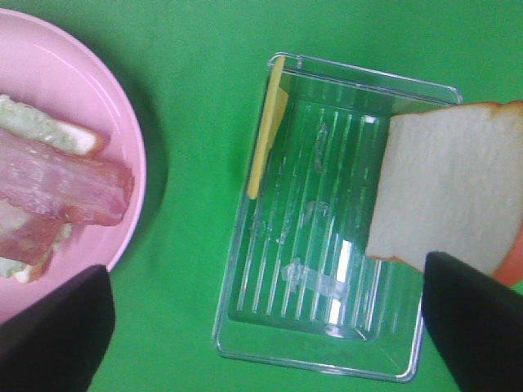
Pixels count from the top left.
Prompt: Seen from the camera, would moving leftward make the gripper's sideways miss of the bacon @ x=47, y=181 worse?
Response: no

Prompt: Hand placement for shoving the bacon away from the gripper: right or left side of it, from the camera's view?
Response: right

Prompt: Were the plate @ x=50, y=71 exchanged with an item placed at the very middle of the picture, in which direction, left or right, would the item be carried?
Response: left

